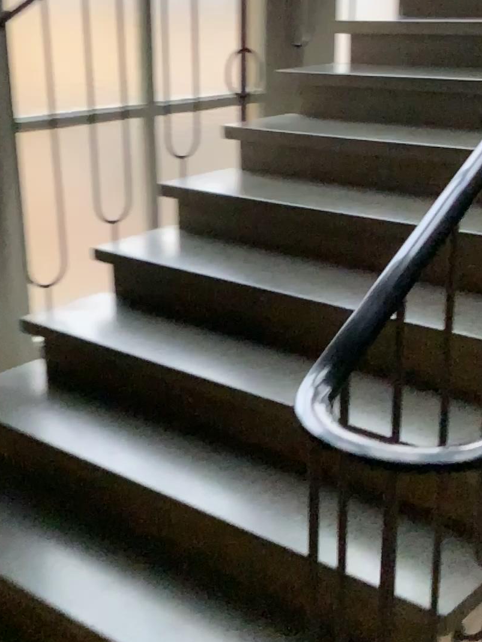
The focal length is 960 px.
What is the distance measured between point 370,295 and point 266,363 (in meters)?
1.29

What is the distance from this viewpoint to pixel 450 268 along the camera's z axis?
7.31 ft

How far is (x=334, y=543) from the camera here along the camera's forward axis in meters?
1.90

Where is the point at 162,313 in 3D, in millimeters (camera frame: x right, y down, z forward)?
(-242, -22, 2952)

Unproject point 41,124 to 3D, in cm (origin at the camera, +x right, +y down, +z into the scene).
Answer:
(-70, -69, 332)

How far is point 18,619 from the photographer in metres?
2.15

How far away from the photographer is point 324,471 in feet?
4.73

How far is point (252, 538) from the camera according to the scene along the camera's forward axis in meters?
2.03

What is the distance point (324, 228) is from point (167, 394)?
698mm

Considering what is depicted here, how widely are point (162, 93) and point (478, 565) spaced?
2.31 metres

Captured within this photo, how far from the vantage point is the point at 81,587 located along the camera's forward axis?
6.95 feet

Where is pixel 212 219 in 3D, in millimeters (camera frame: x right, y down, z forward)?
(-95, -331, 3128)

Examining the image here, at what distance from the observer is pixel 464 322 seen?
2067 millimetres

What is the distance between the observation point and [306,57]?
3.76 meters

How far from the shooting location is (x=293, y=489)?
2205 mm
